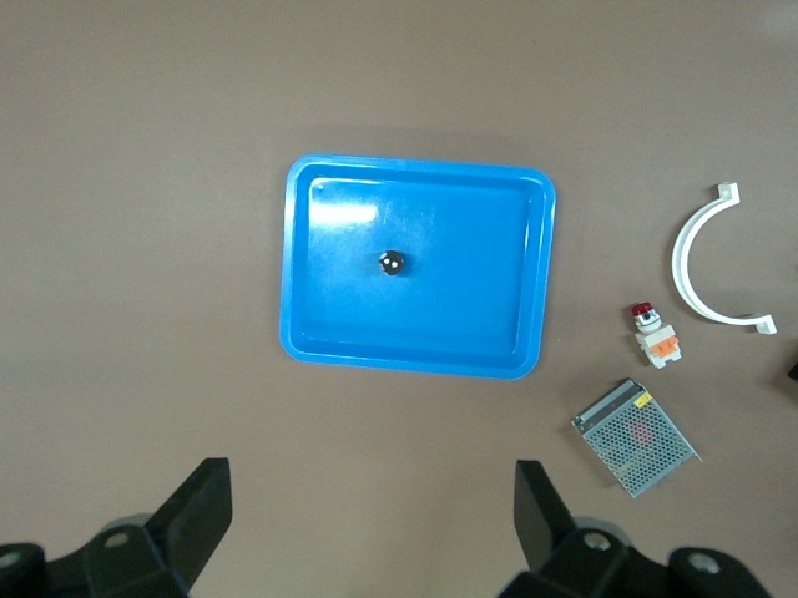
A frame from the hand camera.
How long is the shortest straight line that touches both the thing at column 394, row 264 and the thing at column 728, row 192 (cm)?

15.5

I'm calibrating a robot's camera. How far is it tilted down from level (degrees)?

83

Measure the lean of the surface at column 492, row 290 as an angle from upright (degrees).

89

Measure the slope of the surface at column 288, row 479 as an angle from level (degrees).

0

